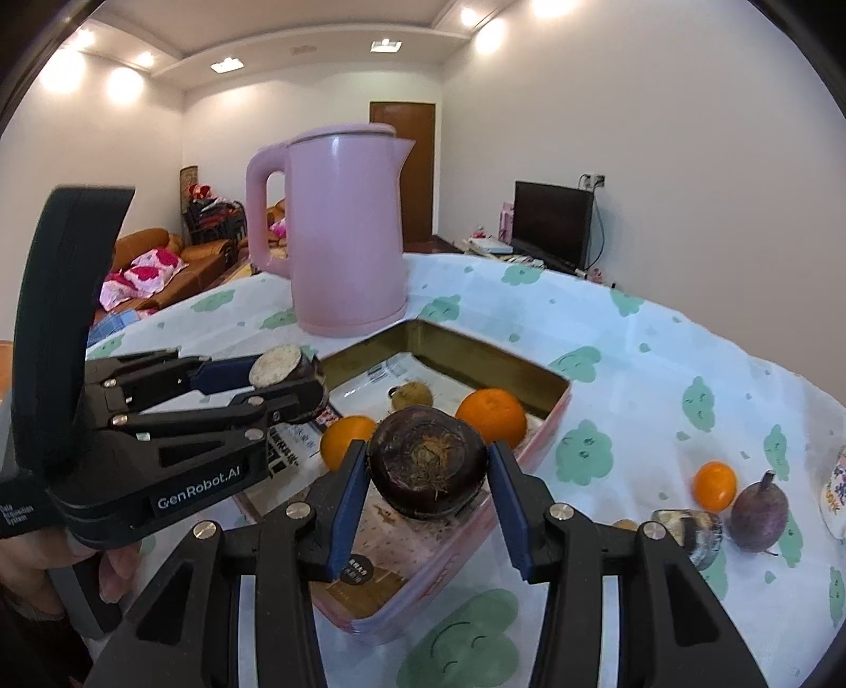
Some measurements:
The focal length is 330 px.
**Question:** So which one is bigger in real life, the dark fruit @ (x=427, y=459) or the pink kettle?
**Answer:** pink kettle

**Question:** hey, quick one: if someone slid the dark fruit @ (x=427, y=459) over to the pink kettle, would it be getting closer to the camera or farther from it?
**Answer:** farther

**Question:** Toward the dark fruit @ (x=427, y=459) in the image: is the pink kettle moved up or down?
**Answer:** down

